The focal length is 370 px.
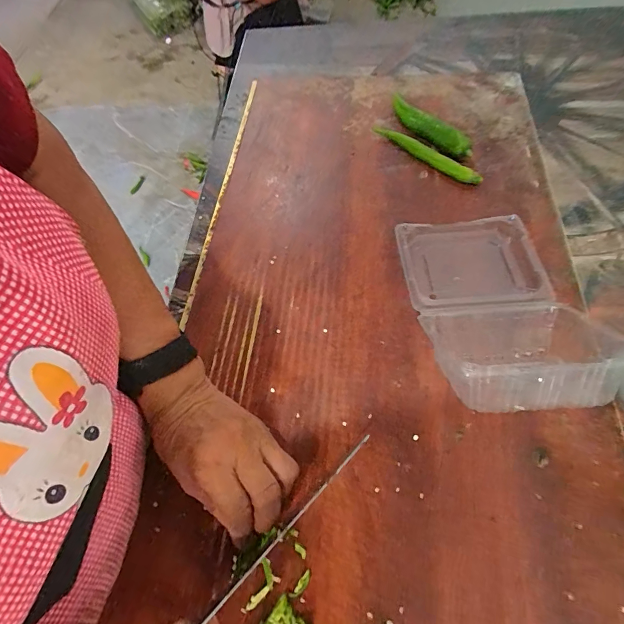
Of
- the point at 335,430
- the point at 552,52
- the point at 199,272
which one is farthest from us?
the point at 552,52

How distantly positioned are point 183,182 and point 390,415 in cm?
150.7

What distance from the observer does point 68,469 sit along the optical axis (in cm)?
17.5

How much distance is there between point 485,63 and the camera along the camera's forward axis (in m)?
0.588

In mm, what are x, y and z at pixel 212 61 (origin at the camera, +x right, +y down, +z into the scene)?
(-472, -1185, 1741)

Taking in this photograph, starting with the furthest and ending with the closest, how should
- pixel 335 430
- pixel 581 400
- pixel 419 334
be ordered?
pixel 419 334
pixel 335 430
pixel 581 400

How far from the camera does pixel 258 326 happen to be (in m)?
0.375

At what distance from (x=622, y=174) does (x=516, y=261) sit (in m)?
0.240

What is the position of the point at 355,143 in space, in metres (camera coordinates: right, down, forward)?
(0.060, -0.233, 0.507)

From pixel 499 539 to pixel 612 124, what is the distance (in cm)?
57.7

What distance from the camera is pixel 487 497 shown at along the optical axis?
289 mm

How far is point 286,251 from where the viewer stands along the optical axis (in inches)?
16.56

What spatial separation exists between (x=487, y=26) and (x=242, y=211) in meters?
0.551

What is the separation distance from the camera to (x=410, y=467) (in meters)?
0.301

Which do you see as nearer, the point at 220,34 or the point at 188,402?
the point at 188,402

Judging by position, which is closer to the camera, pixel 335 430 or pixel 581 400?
pixel 581 400

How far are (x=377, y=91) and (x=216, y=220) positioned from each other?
32.4 centimetres

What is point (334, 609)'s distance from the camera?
0.259 m

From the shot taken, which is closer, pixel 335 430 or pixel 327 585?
pixel 327 585

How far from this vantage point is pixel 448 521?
0.281 metres

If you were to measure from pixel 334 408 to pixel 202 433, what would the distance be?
0.397 feet

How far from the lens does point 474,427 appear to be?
12.17 inches

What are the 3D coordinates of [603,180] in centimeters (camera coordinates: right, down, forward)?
(37.1, -16.8, 46.9)
